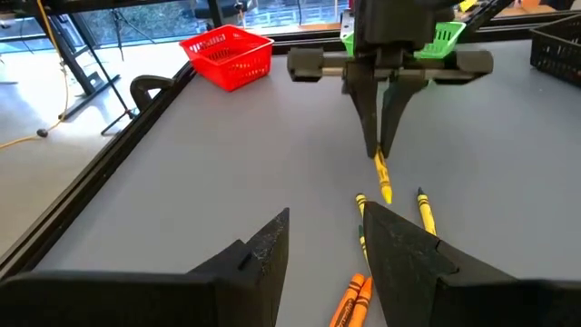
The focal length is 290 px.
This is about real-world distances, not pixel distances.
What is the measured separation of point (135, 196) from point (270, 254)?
0.314 m

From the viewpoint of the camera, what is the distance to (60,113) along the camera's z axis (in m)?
2.361

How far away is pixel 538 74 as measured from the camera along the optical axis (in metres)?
0.419

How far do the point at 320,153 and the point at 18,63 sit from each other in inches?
172.14

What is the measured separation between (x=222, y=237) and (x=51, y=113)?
290.6 centimetres

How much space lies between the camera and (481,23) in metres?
0.501

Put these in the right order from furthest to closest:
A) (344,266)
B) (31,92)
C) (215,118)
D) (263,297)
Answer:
(31,92) > (215,118) > (344,266) > (263,297)

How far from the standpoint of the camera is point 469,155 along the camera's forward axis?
12.52 inches

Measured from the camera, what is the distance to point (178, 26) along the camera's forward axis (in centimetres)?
302.5

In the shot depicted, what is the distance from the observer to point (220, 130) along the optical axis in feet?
1.354

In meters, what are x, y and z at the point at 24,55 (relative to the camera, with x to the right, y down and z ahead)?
(-3.028, -1.243, 3.275)

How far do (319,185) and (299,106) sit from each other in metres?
0.164

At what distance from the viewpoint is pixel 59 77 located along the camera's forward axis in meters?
2.929

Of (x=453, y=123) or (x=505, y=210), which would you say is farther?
(x=453, y=123)

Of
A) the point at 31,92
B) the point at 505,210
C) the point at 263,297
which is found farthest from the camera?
the point at 31,92

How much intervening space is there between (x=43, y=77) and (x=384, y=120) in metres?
3.880

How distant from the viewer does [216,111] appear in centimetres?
45.2

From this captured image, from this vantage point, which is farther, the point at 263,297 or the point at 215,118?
the point at 215,118

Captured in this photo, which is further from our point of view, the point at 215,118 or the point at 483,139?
the point at 215,118

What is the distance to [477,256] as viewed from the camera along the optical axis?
23.3cm

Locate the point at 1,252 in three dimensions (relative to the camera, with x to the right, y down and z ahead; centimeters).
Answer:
(-138.3, 40.6, 138.2)

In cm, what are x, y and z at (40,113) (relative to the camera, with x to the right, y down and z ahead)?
(-211.5, -44.5, 243.0)

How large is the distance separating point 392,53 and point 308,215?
16.3 cm
